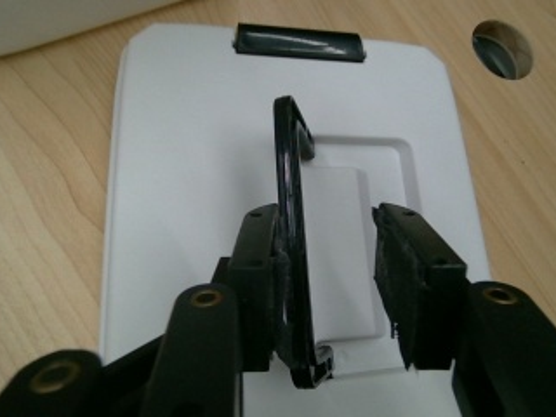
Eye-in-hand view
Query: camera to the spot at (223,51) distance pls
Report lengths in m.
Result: Roughly 0.186m from the viewpoint.
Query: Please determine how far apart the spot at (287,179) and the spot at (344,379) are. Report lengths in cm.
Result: Estimated: 9.3cm.
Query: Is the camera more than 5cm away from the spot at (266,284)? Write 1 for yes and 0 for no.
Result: 1
